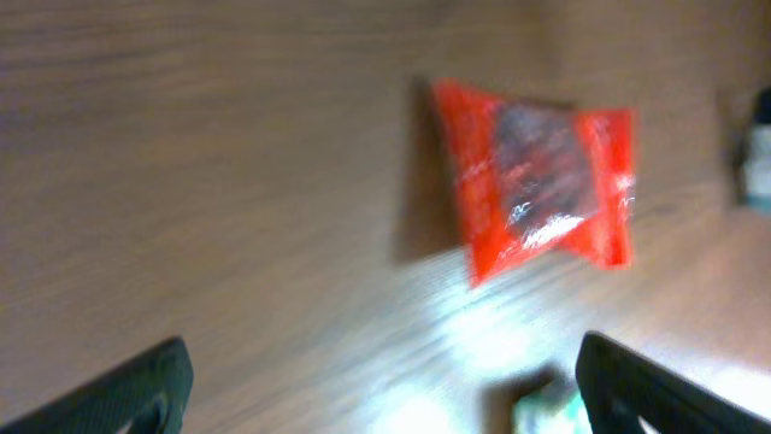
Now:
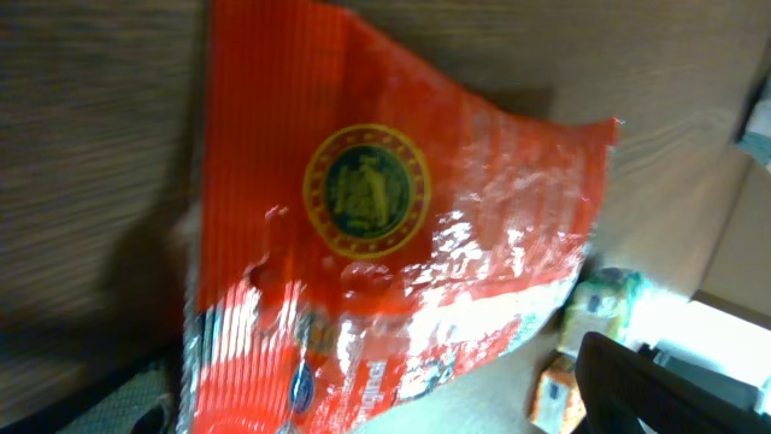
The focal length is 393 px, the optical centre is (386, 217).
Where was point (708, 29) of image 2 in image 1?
hidden
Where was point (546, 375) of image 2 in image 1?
out of view
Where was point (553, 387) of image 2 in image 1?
out of view
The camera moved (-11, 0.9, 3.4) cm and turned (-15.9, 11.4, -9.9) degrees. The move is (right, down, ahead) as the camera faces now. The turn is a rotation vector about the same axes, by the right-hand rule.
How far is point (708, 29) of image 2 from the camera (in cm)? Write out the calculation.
In image 1: hidden, so can't triangulate
Depth by eye ≈ 27.6 cm
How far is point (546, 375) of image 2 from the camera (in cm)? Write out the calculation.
In image 1: out of view, so can't triangulate
Depth by eye ≈ 28.5 cm
